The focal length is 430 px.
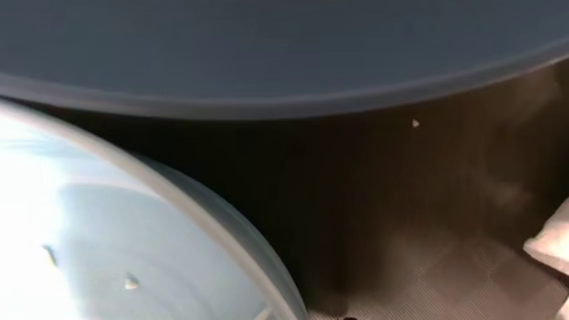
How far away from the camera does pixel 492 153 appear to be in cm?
9.6

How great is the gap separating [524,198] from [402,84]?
70mm

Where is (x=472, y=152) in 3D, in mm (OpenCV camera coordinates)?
(43, -2, 96)

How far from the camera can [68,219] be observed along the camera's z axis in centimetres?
9.9

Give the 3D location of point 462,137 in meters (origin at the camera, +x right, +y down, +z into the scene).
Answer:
(0.040, -0.005, 0.095)

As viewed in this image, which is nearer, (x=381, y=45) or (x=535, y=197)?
(x=381, y=45)

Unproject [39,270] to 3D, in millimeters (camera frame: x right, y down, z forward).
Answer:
(-57, 26, 103)

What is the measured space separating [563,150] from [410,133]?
0.037 m

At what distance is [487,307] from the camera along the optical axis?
0.102m

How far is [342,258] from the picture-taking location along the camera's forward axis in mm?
100

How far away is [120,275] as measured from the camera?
102mm

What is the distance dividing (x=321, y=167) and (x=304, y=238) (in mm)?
17

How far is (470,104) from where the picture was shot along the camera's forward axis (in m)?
0.094

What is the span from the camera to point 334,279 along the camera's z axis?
0.331ft

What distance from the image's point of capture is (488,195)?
9.7 centimetres

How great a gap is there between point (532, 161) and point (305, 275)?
0.060 metres

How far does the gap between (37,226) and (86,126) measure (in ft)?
0.085

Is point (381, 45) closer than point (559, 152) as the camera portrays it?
Yes

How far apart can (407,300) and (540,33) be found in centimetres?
7.3

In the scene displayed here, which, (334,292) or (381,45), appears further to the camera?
(334,292)

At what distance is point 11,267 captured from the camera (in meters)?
0.103
